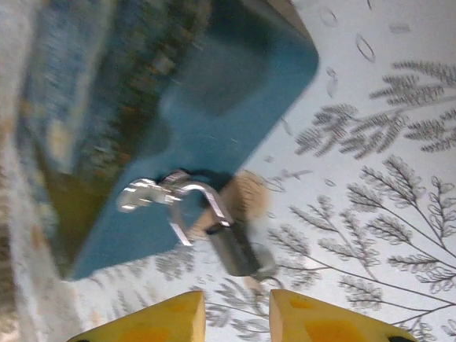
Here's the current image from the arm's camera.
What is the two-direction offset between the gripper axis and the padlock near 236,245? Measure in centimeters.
right 0.1 centimeters, down 2.2 centimeters

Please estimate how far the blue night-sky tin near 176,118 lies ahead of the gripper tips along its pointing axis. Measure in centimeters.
4.3 centimeters

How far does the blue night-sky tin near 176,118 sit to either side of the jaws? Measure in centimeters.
left 2.2 centimeters

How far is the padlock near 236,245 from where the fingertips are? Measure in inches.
2.6 inches

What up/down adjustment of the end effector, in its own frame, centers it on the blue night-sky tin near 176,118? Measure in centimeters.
up 4.7 centimeters

